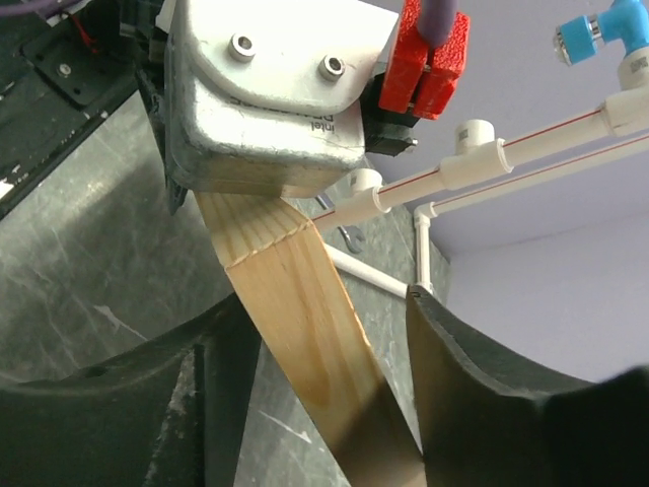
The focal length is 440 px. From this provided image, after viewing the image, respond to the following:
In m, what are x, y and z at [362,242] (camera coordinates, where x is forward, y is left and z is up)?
(0.768, -0.067, 0.001)

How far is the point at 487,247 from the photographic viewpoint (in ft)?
3.239

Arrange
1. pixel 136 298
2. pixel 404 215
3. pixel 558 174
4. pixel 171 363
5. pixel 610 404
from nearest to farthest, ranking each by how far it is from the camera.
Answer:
pixel 610 404, pixel 171 363, pixel 136 298, pixel 558 174, pixel 404 215

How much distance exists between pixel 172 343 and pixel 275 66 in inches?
2.47

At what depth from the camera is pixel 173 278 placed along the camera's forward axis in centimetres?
49.2

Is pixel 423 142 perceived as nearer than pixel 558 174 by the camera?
No

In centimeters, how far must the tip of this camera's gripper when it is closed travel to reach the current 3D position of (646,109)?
31.1

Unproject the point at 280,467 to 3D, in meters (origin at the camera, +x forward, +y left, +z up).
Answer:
(0.541, 0.053, -0.274)

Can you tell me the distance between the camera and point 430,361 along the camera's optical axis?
10.3cm

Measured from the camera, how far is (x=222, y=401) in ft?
0.345

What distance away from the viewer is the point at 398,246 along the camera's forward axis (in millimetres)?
857

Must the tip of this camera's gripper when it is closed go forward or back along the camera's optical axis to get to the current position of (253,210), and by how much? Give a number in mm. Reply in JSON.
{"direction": "back", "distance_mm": 43}

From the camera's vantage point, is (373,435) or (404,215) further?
(404,215)

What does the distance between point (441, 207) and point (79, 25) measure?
66.6cm

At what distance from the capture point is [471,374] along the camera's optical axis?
7.6 cm

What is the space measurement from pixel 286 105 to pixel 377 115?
0.075 ft

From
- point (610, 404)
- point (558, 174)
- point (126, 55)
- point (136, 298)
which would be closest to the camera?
point (610, 404)

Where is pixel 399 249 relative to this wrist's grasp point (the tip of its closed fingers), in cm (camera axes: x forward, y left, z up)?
(70.5, -14.4, 0.7)

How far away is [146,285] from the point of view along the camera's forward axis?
46.8cm

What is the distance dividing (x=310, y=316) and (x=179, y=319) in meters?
0.424

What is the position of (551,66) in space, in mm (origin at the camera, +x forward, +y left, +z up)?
(639, -342, 267)

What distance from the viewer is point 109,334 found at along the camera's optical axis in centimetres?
43.1

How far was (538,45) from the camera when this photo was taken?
0.623 metres

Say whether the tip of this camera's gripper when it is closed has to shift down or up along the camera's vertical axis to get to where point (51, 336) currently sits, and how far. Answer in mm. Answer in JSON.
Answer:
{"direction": "down", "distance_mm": 63}

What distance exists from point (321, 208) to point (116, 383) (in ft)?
1.993

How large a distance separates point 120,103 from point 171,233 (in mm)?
152

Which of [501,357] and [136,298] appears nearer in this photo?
[501,357]
